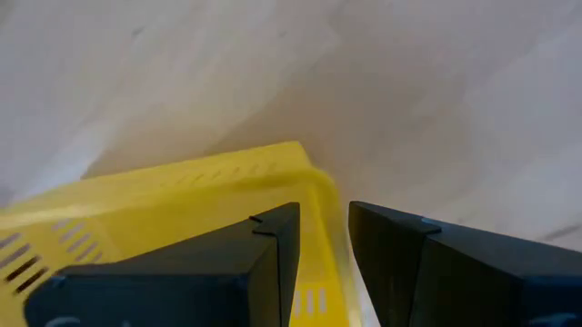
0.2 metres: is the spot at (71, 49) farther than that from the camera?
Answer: no
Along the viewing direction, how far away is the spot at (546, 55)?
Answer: Roughly 0.121 metres.
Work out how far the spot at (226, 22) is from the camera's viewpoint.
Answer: About 0.119 metres from the camera.
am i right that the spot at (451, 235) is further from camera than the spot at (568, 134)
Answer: no
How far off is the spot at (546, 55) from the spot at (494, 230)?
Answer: About 0.093 metres apart.
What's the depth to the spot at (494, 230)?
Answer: That's 0.165 metres.
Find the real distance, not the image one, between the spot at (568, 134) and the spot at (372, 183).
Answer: About 0.093 metres, straight-line.
